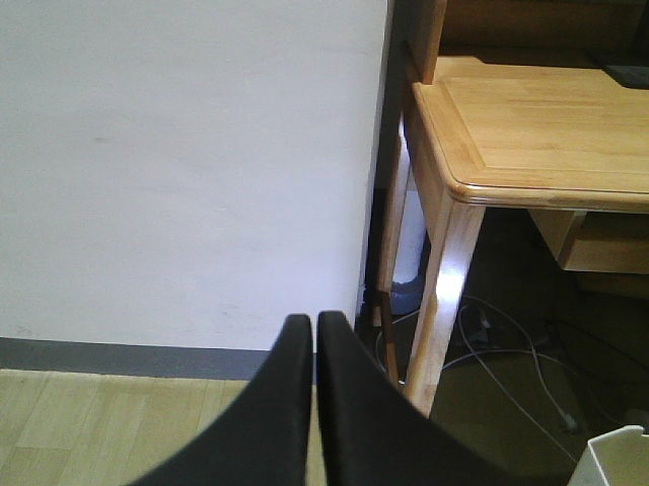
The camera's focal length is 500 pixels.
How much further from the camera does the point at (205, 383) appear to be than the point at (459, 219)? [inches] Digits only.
23.6
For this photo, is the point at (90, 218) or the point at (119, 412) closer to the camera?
point at (90, 218)
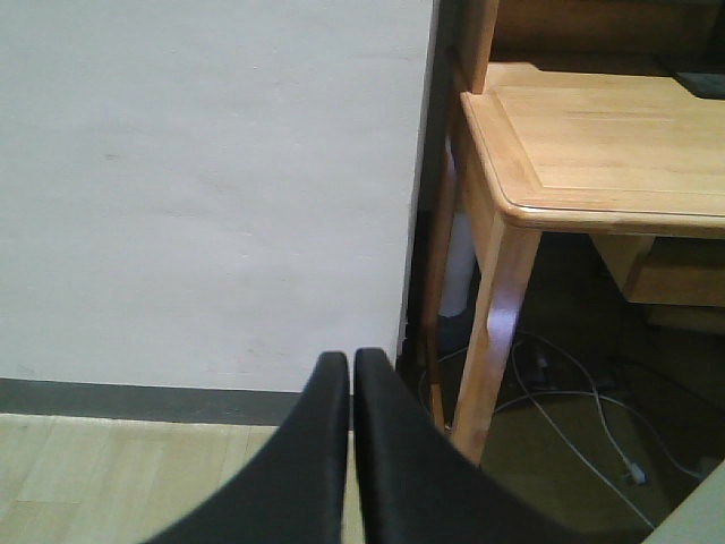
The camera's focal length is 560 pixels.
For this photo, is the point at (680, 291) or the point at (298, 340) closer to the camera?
point at (680, 291)
